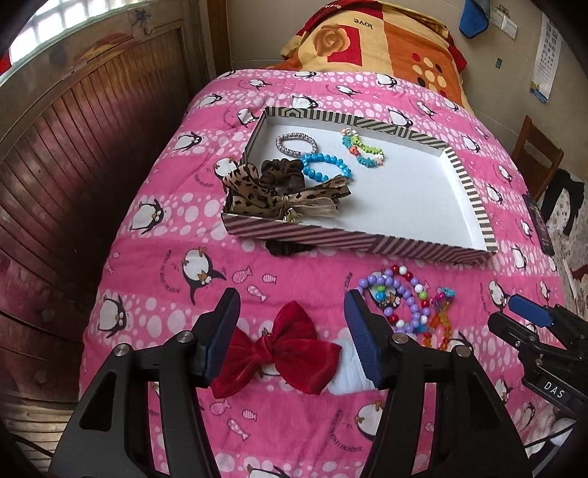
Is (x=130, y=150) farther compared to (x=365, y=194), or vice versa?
(x=130, y=150)

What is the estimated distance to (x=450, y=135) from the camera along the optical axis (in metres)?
0.365

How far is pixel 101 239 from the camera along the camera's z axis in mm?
321

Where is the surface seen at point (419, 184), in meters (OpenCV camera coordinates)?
(0.191, -0.084, 0.292)

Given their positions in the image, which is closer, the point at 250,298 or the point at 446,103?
the point at 250,298

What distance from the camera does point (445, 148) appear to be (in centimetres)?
31.7

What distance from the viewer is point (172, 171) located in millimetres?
278

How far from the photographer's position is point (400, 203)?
270 mm

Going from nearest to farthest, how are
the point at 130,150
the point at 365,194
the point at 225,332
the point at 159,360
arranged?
the point at 159,360
the point at 225,332
the point at 365,194
the point at 130,150

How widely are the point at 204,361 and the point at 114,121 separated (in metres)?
0.462

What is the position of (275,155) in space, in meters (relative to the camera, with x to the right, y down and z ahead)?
(-0.022, -0.119, 0.298)

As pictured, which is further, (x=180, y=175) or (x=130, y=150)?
(x=130, y=150)

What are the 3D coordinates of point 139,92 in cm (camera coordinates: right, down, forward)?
(-32.7, -32.0, 32.5)

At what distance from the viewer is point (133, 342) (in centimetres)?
17.0

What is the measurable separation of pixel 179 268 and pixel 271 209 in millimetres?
116

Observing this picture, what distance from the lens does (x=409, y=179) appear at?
0.968ft

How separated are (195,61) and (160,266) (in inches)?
25.27

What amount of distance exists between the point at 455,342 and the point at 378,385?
204 millimetres

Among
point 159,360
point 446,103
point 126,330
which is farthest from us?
point 446,103

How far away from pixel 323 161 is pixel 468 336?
295 millimetres

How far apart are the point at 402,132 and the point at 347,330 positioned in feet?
1.059

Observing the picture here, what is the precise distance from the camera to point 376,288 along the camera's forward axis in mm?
214

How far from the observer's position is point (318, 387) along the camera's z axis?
0.136m
